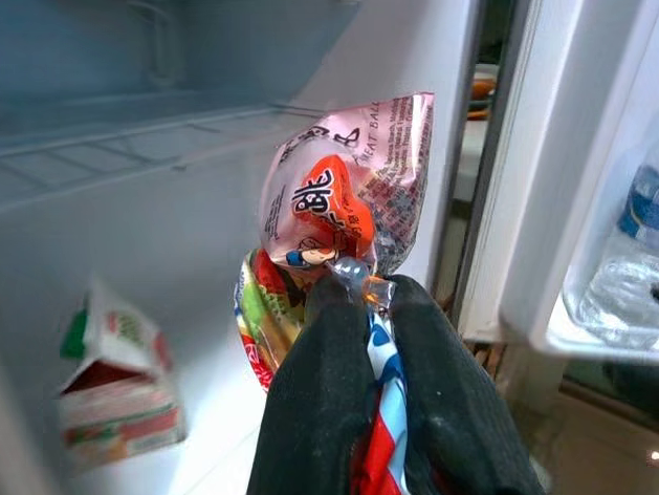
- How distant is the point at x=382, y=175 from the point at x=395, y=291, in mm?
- about 27 mm
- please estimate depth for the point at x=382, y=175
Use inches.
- about 3.7 in
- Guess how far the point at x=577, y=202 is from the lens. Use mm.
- about 314 mm
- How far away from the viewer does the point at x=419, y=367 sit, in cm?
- about 6.5 cm
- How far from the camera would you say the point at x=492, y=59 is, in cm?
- about 33.8 cm
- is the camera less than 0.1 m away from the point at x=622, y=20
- no
